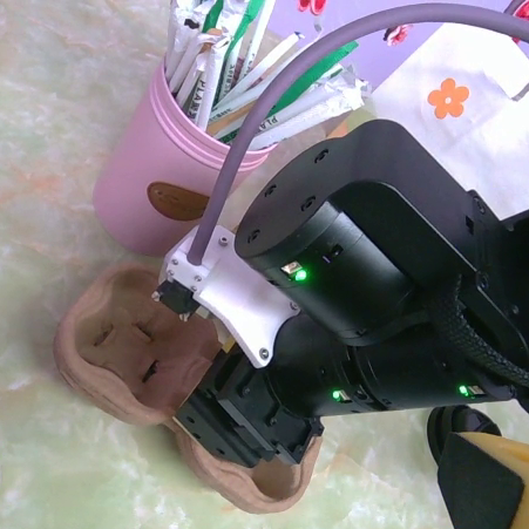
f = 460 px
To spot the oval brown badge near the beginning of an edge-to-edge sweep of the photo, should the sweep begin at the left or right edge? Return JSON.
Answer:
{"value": "left"}
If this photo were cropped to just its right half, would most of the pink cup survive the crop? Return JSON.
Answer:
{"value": "no"}
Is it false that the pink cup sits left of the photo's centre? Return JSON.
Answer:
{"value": "no"}
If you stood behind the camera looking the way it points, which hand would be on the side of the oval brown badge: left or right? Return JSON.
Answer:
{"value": "left"}
